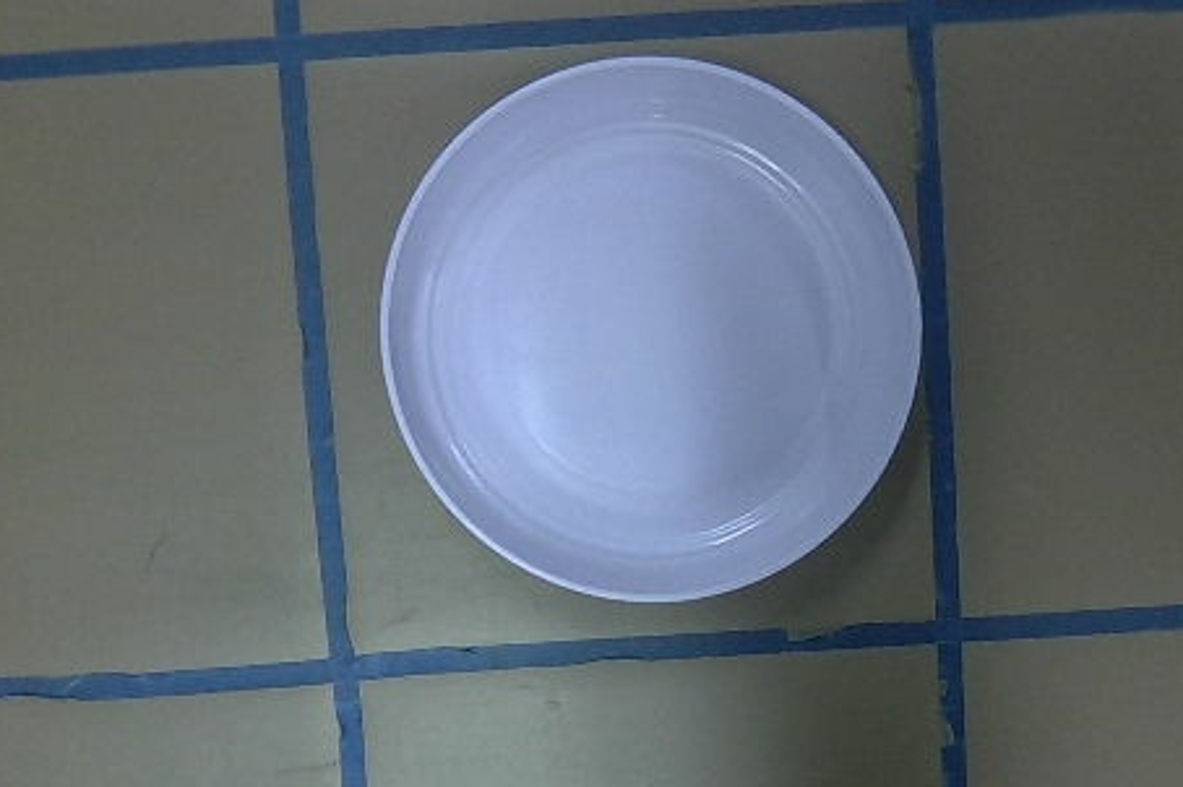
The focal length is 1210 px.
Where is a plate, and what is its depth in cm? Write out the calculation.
Position in the image: (652, 321)
Endpoints: (650, 58), (650, 600)
Apparent size = 600 − 58 = 542 px
Real size ≈ 20.1 cm
Distance = focal length × real size / apparent size = 1210 × 20.1 / 542 = 44.9 cm
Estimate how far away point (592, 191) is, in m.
0.464
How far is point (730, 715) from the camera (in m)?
0.487
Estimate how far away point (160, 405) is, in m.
0.476
